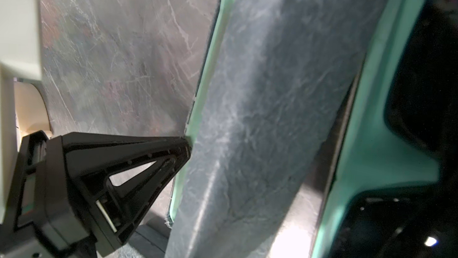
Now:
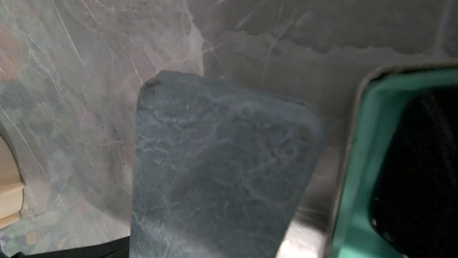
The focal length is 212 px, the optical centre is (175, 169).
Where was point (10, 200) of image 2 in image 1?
hidden
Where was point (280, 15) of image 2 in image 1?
out of view
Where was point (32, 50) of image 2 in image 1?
out of view
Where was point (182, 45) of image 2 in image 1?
out of view
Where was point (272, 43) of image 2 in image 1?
out of view
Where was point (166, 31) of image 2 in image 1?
out of view
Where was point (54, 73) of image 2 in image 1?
[91, 17]
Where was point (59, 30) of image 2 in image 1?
out of view
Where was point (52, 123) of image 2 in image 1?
[84, 67]
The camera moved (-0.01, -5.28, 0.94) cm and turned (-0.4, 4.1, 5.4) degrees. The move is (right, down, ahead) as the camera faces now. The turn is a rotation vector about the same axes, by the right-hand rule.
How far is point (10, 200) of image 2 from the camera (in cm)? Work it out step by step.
In image 1: hidden, so can't triangulate
Depth: about 29.0 cm
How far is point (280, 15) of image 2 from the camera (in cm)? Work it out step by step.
In image 1: out of view, so can't triangulate
Depth: about 9.9 cm
